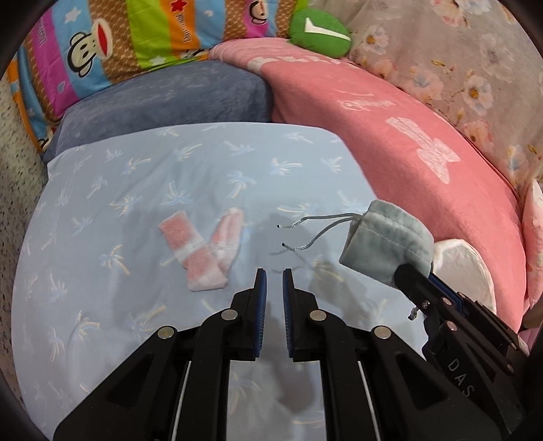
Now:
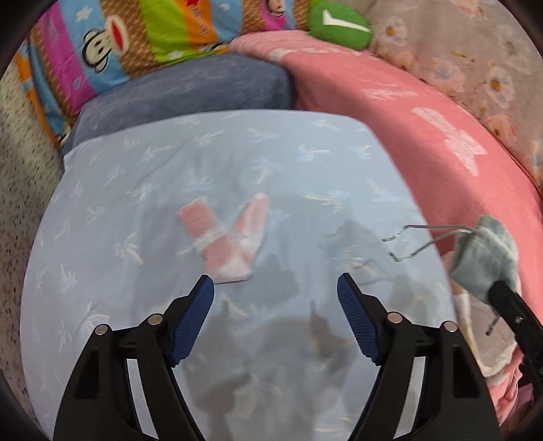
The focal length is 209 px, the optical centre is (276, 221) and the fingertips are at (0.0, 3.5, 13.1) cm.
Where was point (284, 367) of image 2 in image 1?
[261, 365]
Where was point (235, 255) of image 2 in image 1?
[212, 265]
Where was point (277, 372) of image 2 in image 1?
[254, 370]
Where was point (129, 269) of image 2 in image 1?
[116, 279]
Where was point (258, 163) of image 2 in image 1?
[234, 177]
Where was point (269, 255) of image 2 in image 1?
[243, 265]
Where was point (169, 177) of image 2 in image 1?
[151, 190]
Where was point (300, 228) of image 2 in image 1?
[271, 239]
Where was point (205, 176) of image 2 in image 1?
[184, 190]
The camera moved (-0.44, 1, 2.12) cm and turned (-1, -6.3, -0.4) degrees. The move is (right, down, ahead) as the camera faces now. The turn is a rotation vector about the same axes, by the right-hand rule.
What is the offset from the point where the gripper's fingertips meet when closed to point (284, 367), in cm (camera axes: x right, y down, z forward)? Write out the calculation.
Match in image 1: (261, 365)
Lens distortion: too large to triangulate
Depth by eye ≈ 15.0 cm
Right of the camera ≈ 0.7 cm
Down from the camera ≈ 12.7 cm
From the fingertips = (right, down, depth) - fingertips = (0.7, 12.7, 15.0) - (0.0, 3.5, 13.1) = (0.7, 9.2, 1.9) cm
Between the fingers? no
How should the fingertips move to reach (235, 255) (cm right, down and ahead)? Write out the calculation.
Match in image 1: (212, 265)
Lens distortion: small
With the camera's turn undone = (212, 265) rotated by (1, 6.3, 0.4) degrees = (236, 260)
Parallax in y = 260 - 255 = 5 px, too small to triangulate
Depth by eye ≈ 20.3 cm
Right of the camera = (x - centre x) * depth / focal length = (235 - 276) * 20.3 / 209 = -4.0 cm
Down from the camera = (y - centre y) * depth / focal length = (255 - 221) * 20.3 / 209 = 3.3 cm
From the fingertips = (right, down, depth) - fingertips = (-4.0, 3.3, 20.3) - (0.0, 3.5, 13.1) = (-4.0, -0.2, 7.2) cm
Between the fingers? no
